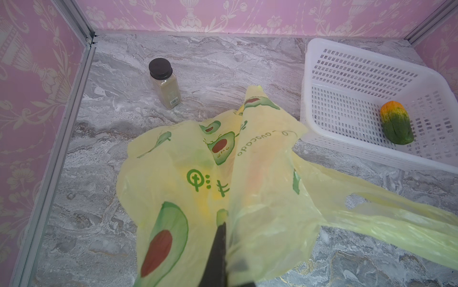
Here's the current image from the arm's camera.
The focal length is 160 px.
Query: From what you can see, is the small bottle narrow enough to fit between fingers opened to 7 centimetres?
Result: Yes
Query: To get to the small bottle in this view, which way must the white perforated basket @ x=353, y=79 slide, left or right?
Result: Left
